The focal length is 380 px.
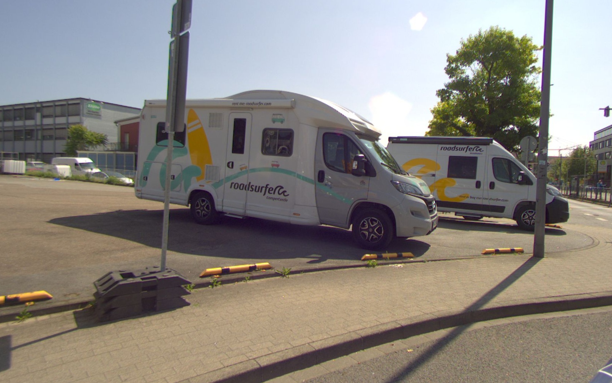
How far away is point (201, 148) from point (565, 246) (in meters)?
7.93

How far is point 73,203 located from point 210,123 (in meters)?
5.05

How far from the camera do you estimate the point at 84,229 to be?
6.95 meters

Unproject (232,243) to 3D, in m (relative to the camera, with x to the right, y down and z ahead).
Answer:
(-1.29, 0.87, 6.61)

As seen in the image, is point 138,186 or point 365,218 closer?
point 365,218

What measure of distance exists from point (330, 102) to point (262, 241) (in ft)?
9.03

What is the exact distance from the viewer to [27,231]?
6.46 meters

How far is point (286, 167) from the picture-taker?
7.27m

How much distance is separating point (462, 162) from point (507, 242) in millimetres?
4180

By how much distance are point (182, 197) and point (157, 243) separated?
2.30m

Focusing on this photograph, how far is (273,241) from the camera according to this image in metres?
6.89

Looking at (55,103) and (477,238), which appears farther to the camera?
(55,103)

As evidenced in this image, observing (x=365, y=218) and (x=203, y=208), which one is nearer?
(x=365, y=218)

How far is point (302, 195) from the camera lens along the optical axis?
713 centimetres

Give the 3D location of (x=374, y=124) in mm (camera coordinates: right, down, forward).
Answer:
(1447, -1359, 7917)

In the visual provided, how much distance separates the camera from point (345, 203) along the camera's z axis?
6875 millimetres

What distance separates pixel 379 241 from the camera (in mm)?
6587

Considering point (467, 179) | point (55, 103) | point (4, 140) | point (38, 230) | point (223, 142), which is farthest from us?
point (4, 140)

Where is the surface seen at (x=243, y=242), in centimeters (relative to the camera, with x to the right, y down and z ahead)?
(-110, 87, 665)

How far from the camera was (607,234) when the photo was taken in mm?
10145

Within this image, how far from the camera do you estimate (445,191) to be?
11.7m

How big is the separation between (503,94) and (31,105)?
67.8 meters

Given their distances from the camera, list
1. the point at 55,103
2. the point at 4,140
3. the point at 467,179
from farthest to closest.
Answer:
the point at 4,140 → the point at 55,103 → the point at 467,179
